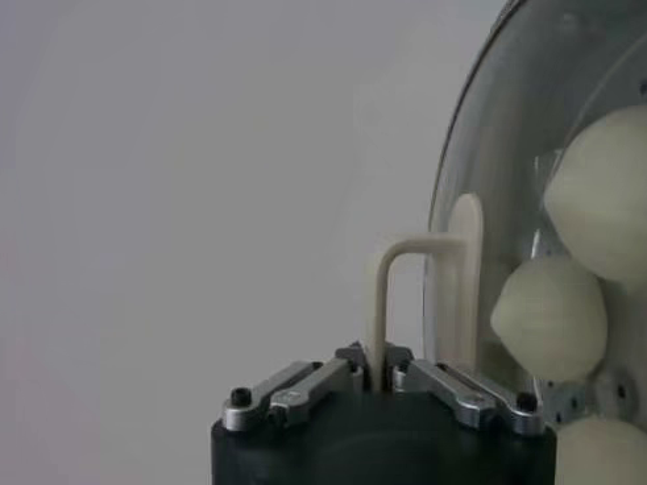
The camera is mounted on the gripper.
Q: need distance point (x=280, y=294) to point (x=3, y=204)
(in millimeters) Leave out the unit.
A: 327
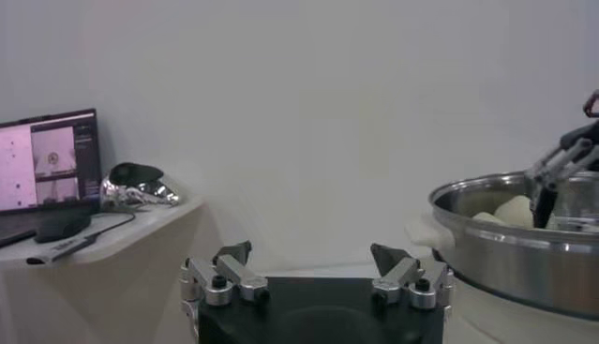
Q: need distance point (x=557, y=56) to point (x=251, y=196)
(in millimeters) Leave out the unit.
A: 702
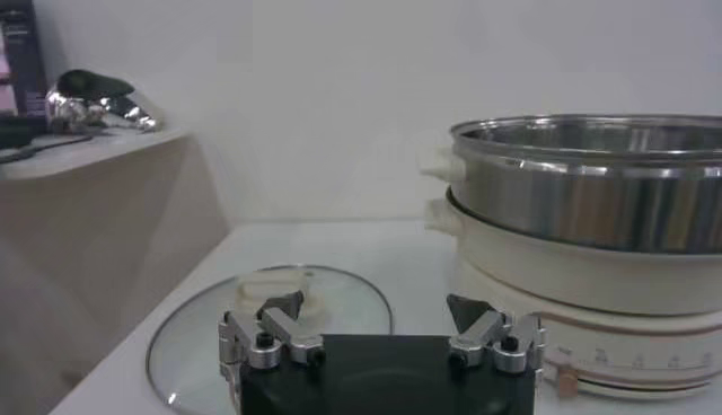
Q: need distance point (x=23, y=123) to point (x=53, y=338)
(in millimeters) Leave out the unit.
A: 497
